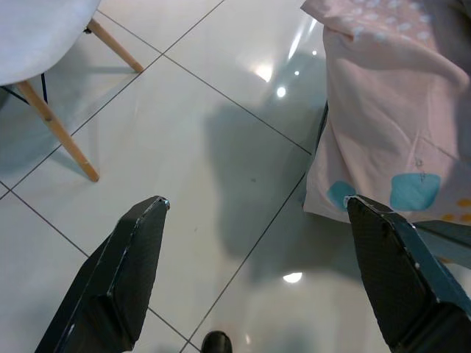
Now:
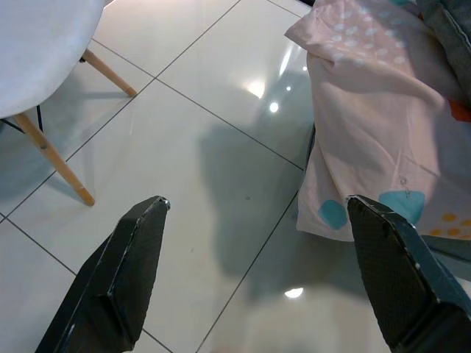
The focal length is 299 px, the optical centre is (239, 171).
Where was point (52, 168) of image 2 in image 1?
[57, 141]
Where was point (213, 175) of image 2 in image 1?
[219, 155]
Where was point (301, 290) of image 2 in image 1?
[300, 275]
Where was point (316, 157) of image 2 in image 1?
[327, 137]
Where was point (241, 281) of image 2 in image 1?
[243, 262]
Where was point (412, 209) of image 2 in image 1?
[426, 193]
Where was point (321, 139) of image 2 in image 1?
[334, 118]
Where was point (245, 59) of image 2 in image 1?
[255, 38]
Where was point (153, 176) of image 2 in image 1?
[158, 154]
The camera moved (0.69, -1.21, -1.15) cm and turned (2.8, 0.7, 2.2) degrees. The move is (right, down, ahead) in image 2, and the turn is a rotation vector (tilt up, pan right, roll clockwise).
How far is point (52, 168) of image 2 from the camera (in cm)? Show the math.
In image 1: (57, 141)
Lens distortion: small
Without the rotation = (57, 141) rotated by (-2.8, -0.7, -2.2) degrees = (52, 163)
Parallax in y = 163 − 168 = -5 px, too small to triangulate
Estimated depth ≈ 84.1 cm
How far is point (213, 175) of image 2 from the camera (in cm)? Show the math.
In image 1: (219, 155)
Lens distortion: small
Without the rotation = (219, 155) rotated by (-2.8, -0.7, -2.2) degrees = (215, 170)
Parallax in y = 170 − 175 = -5 px, too small to triangulate
Estimated depth ≈ 87.5 cm
